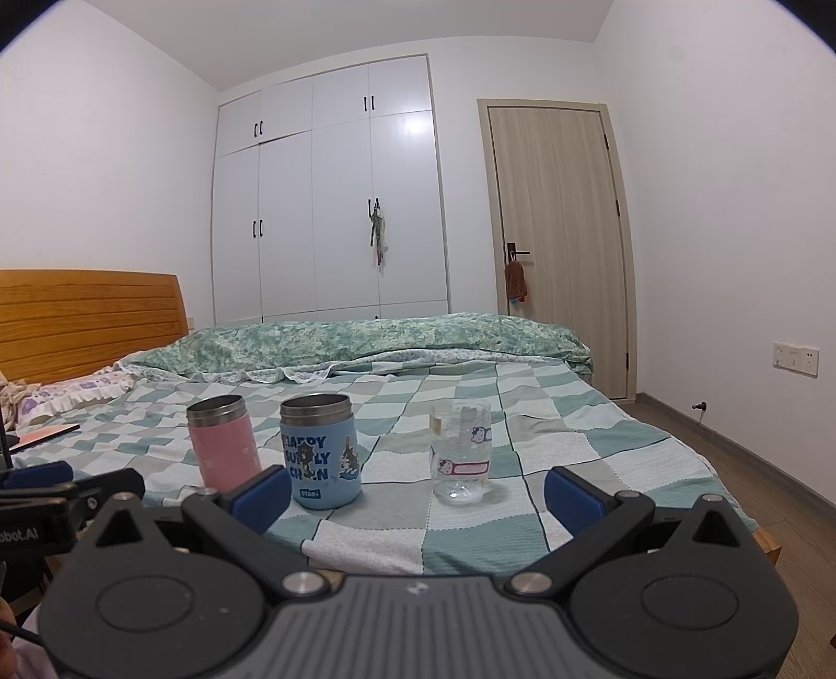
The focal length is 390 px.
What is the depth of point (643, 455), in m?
0.381
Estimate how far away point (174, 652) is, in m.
0.034
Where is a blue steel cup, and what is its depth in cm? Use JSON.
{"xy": [317, 423], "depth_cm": 36.0}
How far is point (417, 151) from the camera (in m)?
2.189
